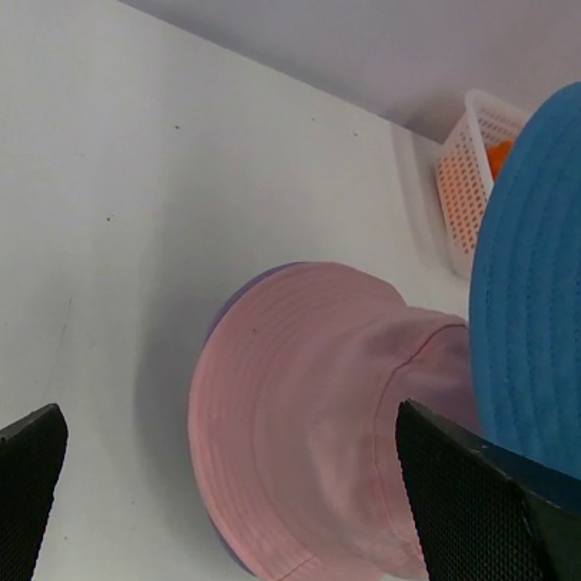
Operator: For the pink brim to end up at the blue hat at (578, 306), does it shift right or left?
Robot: right
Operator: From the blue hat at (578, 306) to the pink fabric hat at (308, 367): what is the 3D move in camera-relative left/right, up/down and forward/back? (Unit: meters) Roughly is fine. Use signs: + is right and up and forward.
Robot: [-0.08, -0.03, +0.13]
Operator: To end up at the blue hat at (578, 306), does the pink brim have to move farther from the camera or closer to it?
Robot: closer
